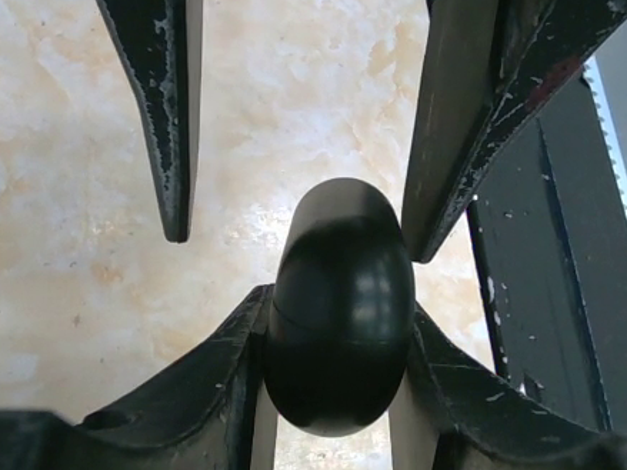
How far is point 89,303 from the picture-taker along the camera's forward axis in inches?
11.59

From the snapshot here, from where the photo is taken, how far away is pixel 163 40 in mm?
102

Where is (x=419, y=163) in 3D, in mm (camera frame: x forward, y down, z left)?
(147, -17, -25)

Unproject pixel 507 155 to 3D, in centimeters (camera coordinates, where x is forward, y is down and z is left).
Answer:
(39.8, -5.2, -12.7)

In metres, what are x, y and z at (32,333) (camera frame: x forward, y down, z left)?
(0.283, 0.045, 0.127)

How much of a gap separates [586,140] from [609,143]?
20 millimetres

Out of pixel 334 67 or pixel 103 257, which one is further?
pixel 334 67

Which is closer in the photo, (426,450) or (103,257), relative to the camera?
(426,450)

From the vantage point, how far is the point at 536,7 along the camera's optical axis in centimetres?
9.8

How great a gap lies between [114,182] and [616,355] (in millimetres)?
309

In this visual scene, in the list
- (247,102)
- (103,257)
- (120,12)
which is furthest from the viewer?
(247,102)

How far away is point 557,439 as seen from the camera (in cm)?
6.7

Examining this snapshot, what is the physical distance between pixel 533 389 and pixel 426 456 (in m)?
0.308

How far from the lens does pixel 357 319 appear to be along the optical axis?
96 mm

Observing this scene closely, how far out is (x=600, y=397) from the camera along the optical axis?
36.3cm

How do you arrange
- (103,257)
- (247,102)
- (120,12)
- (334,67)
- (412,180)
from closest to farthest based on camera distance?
(120,12) < (412,180) < (103,257) < (247,102) < (334,67)

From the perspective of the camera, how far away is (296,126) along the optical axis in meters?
0.359

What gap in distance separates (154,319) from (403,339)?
0.222m

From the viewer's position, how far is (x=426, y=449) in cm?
7.4

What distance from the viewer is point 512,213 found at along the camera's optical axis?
0.385 m

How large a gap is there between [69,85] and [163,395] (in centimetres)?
28.1

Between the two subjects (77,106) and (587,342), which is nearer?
(77,106)

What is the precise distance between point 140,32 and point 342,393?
6.6 cm
